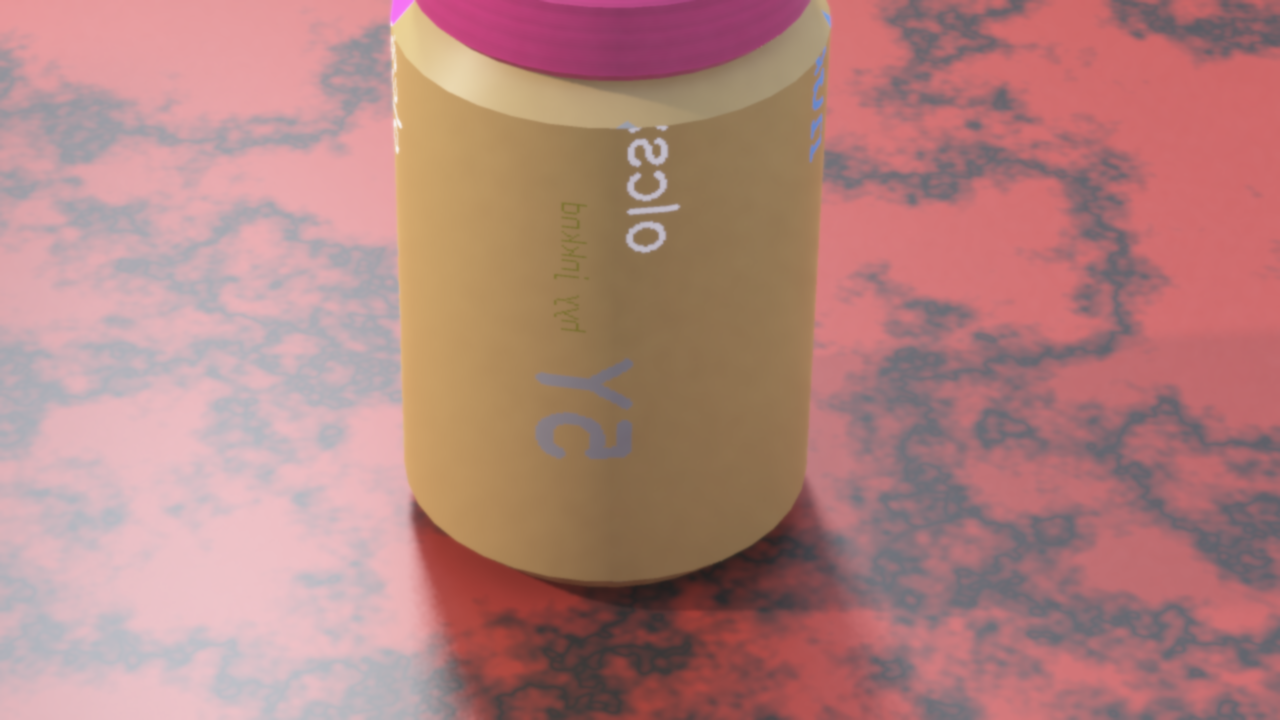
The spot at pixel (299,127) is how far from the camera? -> 64.6cm
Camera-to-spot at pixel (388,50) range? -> 67.1cm
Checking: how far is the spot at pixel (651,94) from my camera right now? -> 48.1cm
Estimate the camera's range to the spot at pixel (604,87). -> 48.0cm
